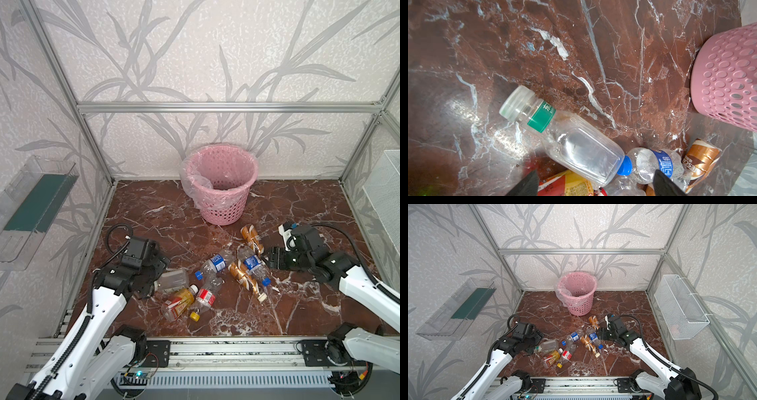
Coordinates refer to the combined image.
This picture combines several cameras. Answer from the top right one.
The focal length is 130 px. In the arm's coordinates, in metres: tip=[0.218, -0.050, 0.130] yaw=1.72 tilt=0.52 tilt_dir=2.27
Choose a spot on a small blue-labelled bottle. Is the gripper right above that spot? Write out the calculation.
Small blue-labelled bottle: at (654, 162)
Going straight down, the gripper lands at: (568, 140)
Gap right in the image ≈ 0.154 m
Gap up in the image ≈ -0.076 m
Image right, in the arm's axes = (cos(yaw), sin(yaw)) = (cos(1.72), sin(1.72)) = (-0.149, 0.989)
Image up, in the arm's axes = (-sin(yaw), cos(yaw)) = (-0.989, -0.149)
Move = gap right × image right + gap up × image up = 0.154 × (-0.149, 0.989) + (-0.076) × (-0.989, -0.149) = (0.052, 0.164) m
New position = tip + move = (0.218, -0.050) + (0.052, 0.164) = (0.270, 0.114) m
Distance to move = √(0.052² + 0.164²) = 0.172 m
Lined up (within 0.02 m)? 0.172 ≥ 0.02, so no
